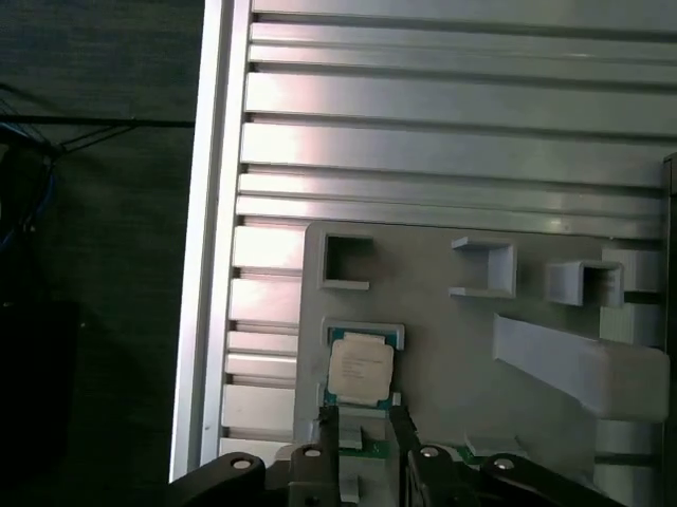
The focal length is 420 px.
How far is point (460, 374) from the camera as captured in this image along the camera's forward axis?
0.994 feet

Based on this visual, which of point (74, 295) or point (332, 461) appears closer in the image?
point (332, 461)

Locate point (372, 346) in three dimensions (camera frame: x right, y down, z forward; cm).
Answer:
(2.5, 6.2, 29.0)

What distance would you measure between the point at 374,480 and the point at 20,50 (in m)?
1.55

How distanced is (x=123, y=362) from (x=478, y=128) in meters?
1.16

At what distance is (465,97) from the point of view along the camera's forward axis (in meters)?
0.32

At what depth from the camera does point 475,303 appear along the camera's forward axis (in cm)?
30.5

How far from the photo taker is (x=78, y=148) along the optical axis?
43.46 inches

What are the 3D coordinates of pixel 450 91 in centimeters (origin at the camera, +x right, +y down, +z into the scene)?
(8.7, -12.7, 31.8)

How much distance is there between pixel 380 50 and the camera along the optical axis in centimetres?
32.2

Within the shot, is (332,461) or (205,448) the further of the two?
(205,448)

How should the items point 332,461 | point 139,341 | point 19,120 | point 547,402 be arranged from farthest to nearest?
point 139,341 → point 19,120 → point 547,402 → point 332,461

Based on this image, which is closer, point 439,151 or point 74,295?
point 439,151

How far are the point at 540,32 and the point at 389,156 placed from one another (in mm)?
152

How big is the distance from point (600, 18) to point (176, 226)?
42.47 inches

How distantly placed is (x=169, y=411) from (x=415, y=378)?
1.04 meters

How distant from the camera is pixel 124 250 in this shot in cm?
117.5

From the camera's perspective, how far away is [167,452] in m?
1.14

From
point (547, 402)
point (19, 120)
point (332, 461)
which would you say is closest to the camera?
point (332, 461)

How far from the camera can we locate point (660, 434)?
301 millimetres

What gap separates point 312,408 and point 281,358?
4.2cm

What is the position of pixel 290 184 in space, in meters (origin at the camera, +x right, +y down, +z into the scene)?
(-0.035, -0.056, 0.320)

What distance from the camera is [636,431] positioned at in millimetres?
304
